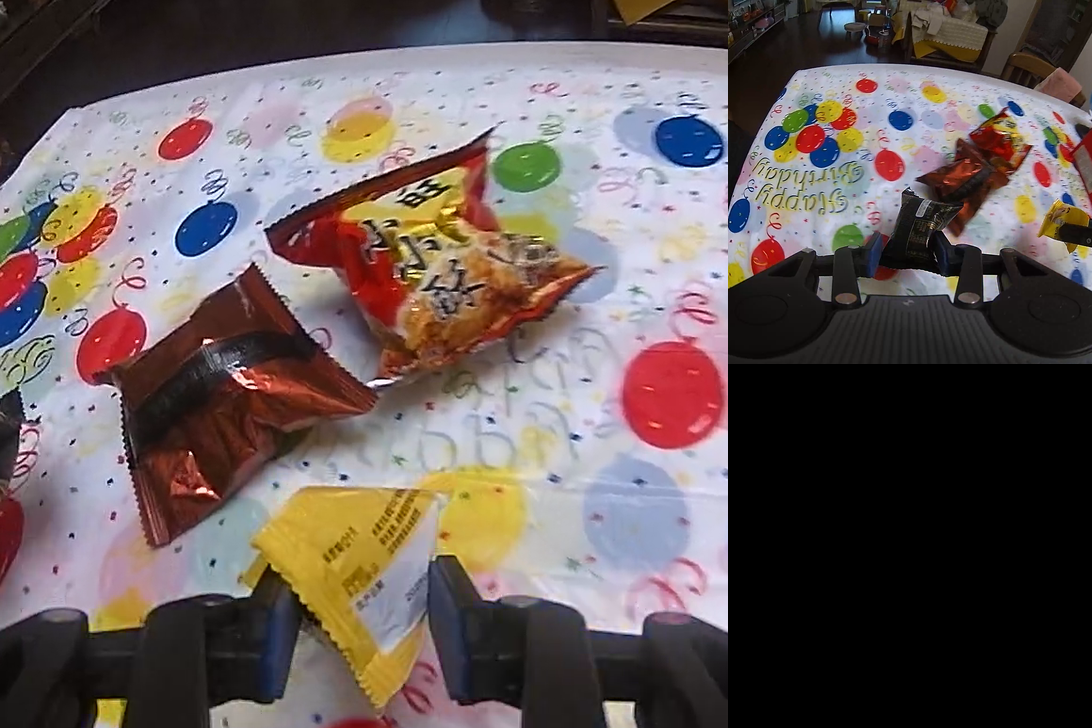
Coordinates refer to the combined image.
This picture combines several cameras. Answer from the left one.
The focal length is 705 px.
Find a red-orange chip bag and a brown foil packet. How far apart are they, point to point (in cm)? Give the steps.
Red-orange chip bag: at (440, 274), depth ≈ 24.8 cm
Brown foil packet: at (233, 397), depth ≈ 24.9 cm
Difference across the image ≈ 8.6 cm
Depth difference = 24.9 − 24.8 = 0.1 cm
Straight-line distance = √(difference across the image² + depth difference²) = √(8.6² + 0.1²) = 8.6 cm
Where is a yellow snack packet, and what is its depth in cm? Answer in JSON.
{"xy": [365, 556], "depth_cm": 13.9}
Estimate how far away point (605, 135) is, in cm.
36.2
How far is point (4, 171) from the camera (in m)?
1.996
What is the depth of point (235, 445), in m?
0.254
